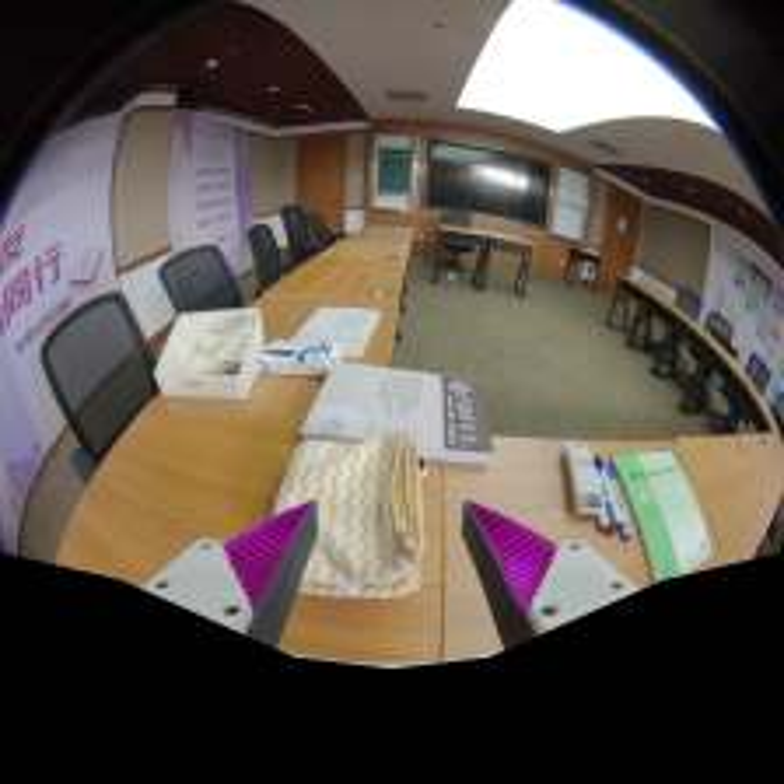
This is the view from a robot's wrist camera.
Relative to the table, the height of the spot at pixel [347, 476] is 7 centimetres.
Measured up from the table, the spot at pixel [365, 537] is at 7 centimetres.
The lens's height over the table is 34 centimetres.
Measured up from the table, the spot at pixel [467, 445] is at 3 centimetres.
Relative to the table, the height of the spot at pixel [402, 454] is 8 centimetres.
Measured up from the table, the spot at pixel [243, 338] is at 8 centimetres.
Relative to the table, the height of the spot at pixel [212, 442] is 0 centimetres.
